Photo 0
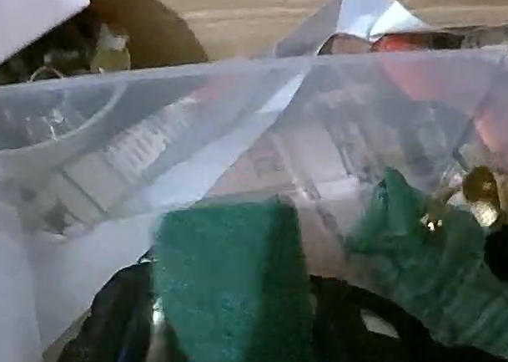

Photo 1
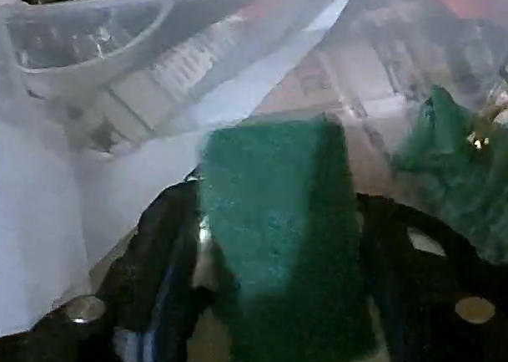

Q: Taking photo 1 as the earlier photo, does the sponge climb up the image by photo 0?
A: no
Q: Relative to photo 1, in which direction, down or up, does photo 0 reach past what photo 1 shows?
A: up
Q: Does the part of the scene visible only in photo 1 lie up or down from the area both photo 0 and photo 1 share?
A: down
